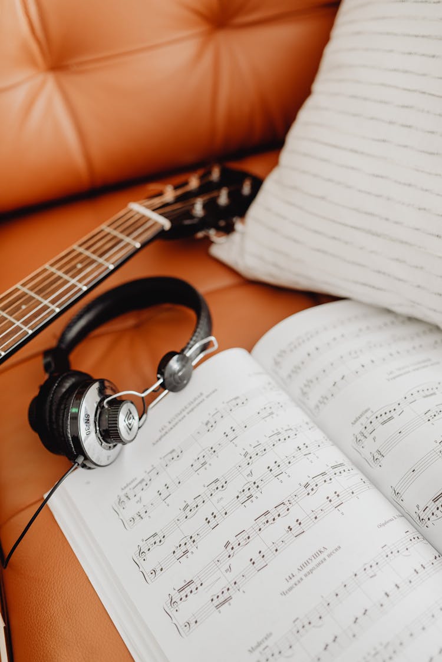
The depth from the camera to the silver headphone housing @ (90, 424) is 0.503m.
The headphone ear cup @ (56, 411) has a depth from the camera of 0.511m.
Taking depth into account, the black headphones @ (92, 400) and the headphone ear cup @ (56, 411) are 0.028m apart.
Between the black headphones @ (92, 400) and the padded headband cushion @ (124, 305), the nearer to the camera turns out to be the black headphones.
